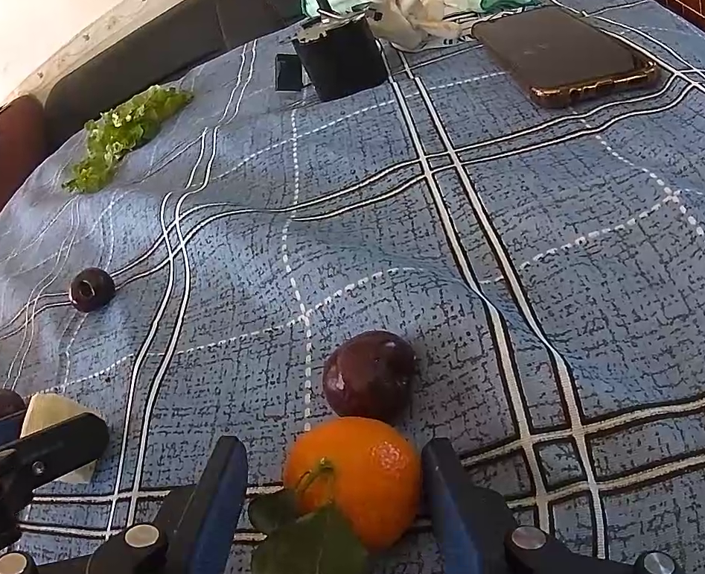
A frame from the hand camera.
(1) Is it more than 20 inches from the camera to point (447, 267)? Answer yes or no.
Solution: No.
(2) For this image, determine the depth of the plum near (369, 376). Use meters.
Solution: 0.126 meters.
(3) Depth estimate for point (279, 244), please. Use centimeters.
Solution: 18.9 centimeters.
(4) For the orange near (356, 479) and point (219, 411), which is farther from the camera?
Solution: Point (219, 411).
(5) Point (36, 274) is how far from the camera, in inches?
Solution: 12.8 inches.
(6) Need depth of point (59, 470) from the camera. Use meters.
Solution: 0.129 meters.
